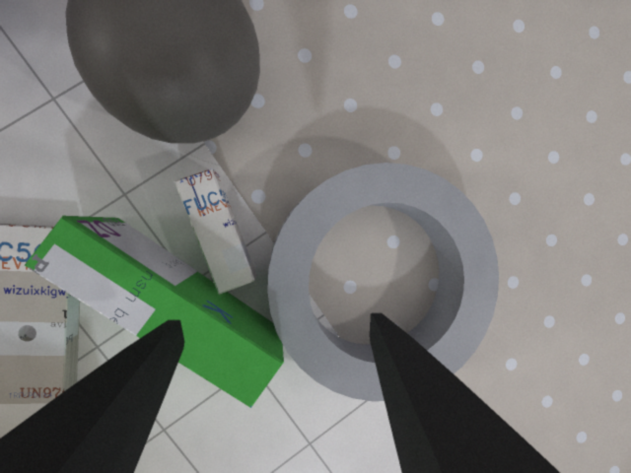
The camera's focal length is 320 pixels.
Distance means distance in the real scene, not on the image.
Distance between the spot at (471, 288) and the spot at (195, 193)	5 in
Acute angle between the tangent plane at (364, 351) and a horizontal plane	90°
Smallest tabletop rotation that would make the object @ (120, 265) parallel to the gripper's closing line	38°
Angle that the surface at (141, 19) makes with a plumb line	80°
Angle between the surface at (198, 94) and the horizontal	50°
